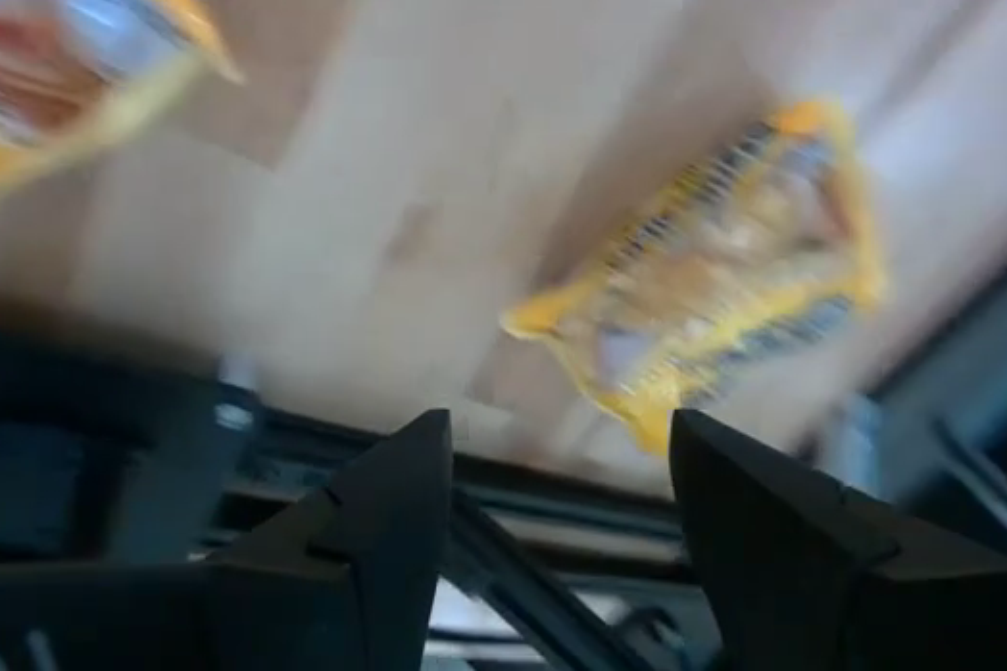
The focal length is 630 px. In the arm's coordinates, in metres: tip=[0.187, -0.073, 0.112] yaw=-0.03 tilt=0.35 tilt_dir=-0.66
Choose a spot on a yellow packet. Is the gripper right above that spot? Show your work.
Yellow packet: at (710, 277)
Going straight down, the gripper lands at: (430, 202)
Offset right in the picture ≈ 0.090 m
Offset up in the picture ≈ -0.024 m
Picture right, in the arm's axes = (cos(yaw), sin(yaw)) = (cos(-0.03), sin(-0.03)) = (1.000, -0.030)
Picture up, in the arm's axes = (-sin(yaw), cos(yaw)) = (0.030, 1.000)
Move = offset right · picture right + offset up · picture up = 0.090 · (1.000, -0.030) + (-0.024) · (0.030, 1.000) = (0.089, -0.027) m
Target = tip + move = (0.187, -0.073) + (0.089, -0.027) = (0.276, -0.100) m
Length of the move = √(0.089² + (-0.027)²) = 0.093 m
Lined up (within 0.02 m)? 0.093 ≥ 0.02, so no
